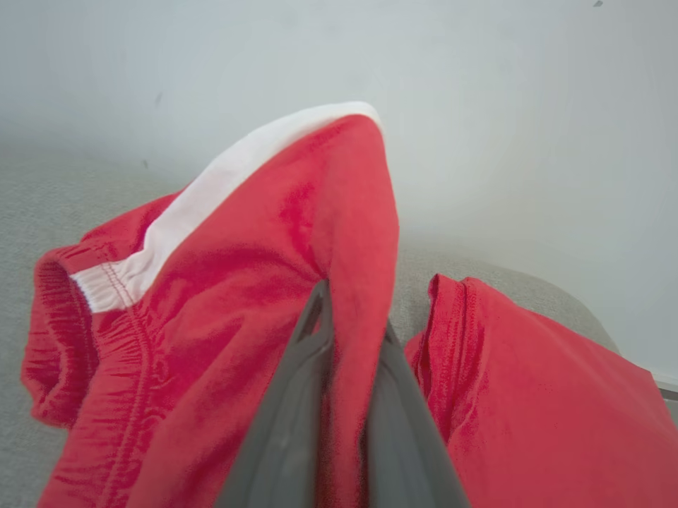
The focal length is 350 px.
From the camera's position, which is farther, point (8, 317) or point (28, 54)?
point (28, 54)

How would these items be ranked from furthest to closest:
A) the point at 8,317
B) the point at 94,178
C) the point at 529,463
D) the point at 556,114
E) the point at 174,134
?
the point at 174,134 → the point at 556,114 → the point at 94,178 → the point at 8,317 → the point at 529,463

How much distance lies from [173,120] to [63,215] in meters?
0.206

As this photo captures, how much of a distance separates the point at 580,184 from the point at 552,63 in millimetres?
143

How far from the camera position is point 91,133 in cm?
42.8

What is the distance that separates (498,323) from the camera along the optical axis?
0.199 metres

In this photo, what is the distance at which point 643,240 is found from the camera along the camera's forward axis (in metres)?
0.416

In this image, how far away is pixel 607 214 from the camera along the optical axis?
40.2 centimetres

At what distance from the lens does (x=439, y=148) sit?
0.384 m

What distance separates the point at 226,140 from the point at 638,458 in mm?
451

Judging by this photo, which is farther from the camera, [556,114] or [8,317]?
[556,114]

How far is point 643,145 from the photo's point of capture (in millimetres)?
347

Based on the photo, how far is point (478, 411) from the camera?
163 mm

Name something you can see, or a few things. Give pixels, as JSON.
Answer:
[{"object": "garment", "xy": [221, 282]}]

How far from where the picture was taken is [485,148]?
1.235 feet

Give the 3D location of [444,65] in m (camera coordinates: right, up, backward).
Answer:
(0.100, 0.178, -0.333)

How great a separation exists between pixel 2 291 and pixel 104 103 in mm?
297

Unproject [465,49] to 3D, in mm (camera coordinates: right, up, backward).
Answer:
(116, 188, -321)
